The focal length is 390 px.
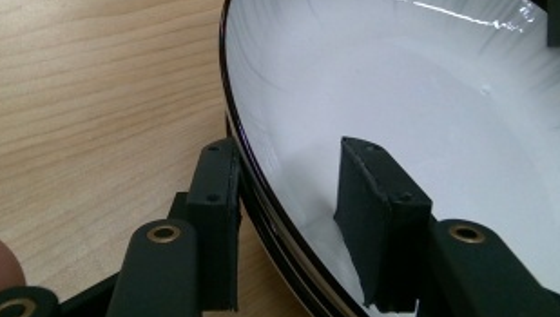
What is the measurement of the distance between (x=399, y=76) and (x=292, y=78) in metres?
0.058

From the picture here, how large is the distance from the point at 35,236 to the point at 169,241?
0.079 metres

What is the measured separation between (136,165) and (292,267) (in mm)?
80

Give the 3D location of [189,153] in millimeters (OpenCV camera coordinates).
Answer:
(-35, -2, 149)

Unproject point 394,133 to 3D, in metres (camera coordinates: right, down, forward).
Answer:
(0.048, -0.011, 0.171)

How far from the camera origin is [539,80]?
0.631ft

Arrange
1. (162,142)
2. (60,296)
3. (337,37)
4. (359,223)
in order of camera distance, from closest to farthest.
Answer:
1. (359,223)
2. (60,296)
3. (162,142)
4. (337,37)

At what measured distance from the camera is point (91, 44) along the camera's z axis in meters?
0.164

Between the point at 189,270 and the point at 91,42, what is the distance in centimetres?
14.4

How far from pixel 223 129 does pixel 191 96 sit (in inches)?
0.82

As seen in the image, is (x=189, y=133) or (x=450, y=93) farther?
(x=450, y=93)

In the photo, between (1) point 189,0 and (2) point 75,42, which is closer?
(2) point 75,42

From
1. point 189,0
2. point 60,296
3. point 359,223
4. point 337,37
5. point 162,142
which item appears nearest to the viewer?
point 359,223

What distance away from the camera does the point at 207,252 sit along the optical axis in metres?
0.072

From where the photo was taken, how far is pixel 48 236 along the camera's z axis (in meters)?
0.117

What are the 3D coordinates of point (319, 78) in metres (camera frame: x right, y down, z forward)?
(0.016, -0.034, 0.167)

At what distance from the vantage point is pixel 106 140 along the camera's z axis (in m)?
0.141

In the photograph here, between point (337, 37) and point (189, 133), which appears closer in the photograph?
point (189, 133)

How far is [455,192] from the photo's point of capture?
16.3 centimetres

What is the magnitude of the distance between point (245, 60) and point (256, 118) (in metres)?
0.020

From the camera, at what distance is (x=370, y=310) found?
0.274ft

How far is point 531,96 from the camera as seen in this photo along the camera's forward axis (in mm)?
193

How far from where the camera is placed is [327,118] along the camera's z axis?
0.159m
